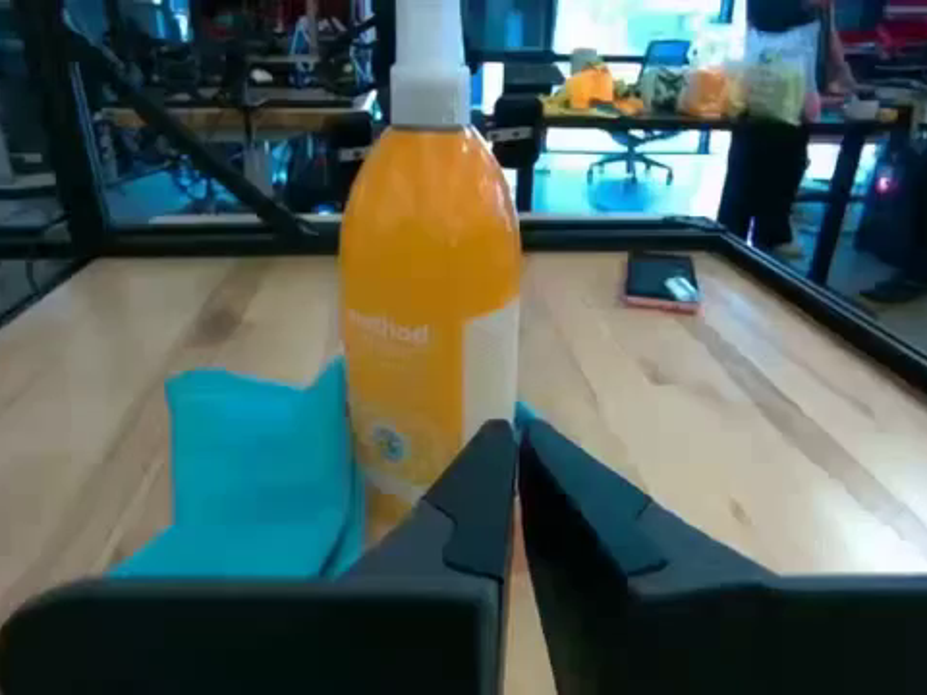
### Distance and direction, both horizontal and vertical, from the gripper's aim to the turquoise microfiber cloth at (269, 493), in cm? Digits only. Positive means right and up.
(-12.2, -13.6)

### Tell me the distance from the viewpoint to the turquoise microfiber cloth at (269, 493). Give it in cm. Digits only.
33.7

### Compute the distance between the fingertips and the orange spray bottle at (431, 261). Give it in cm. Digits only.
15.9

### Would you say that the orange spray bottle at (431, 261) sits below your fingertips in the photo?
no

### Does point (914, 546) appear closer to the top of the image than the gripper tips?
no

